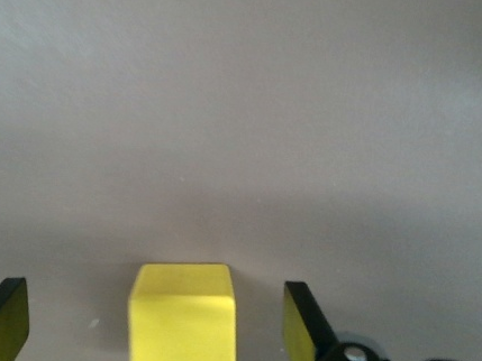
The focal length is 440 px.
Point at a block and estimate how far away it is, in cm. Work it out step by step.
Pixel: (181, 330)
Edge pixels: (128, 331), (236, 331)
Apparent span = 236 - 128 = 108 px
Actual span ~ 5.2 cm
Depth = focal length * actual span / apparent span = 440 * 5.2 / 108 = 21.2 cm
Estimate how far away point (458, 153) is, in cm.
24.4
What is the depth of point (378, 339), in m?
0.251
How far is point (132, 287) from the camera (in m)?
0.256
